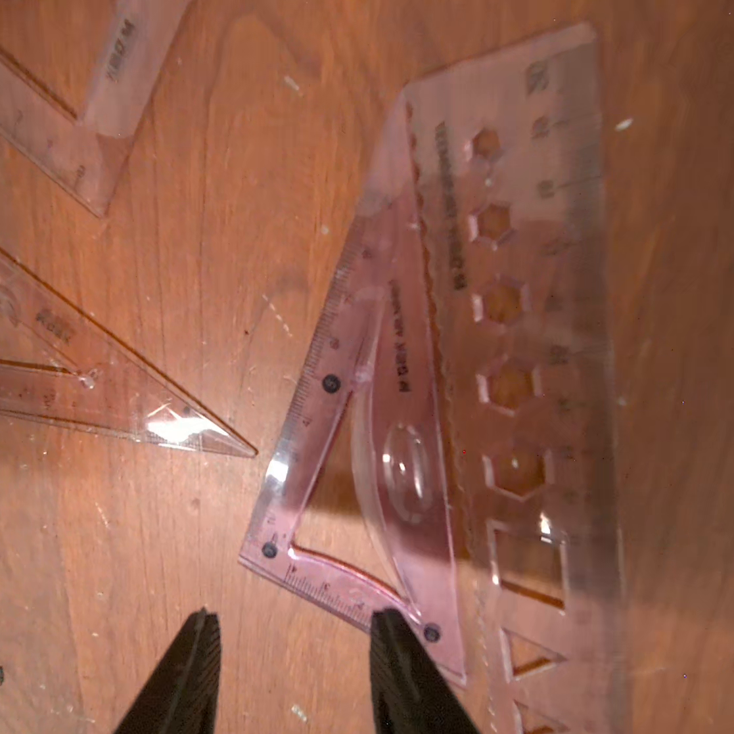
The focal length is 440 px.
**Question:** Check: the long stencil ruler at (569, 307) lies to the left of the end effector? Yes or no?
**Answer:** no

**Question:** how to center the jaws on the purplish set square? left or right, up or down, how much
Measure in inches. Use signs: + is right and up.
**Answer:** (0.9, 1.5)

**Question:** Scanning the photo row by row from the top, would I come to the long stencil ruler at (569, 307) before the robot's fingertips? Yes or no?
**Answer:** yes

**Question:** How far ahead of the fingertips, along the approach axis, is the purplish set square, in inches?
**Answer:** 1.0

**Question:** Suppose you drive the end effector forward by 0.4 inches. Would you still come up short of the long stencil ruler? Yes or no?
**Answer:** yes

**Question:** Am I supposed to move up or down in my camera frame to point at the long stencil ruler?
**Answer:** up

